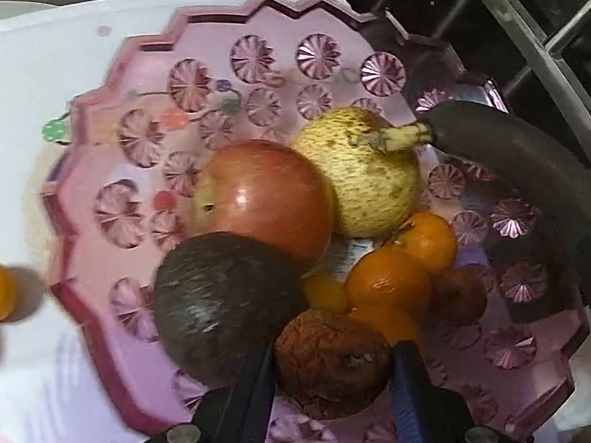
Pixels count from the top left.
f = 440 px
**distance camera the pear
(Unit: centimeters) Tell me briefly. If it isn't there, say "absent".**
Estimated at 21.0 cm.

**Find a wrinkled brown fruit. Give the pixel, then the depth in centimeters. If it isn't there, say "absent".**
column 332, row 363, 10.6 cm

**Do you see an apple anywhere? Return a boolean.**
True

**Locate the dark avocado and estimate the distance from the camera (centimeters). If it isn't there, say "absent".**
column 224, row 306, 13.8 cm

